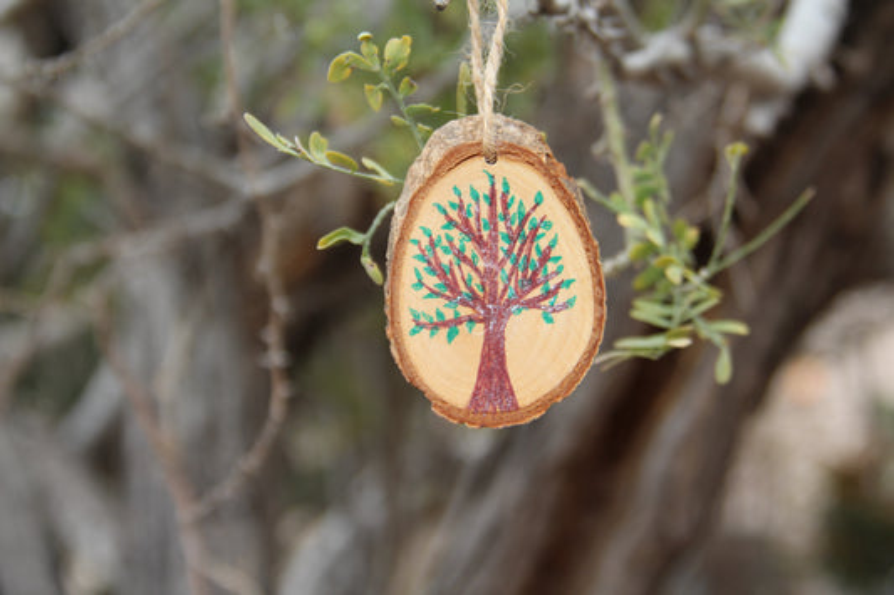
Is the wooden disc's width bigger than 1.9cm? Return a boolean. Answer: true
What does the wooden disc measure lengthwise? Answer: Roughly 6.9cm.
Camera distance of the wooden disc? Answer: I'd say 27.1cm.
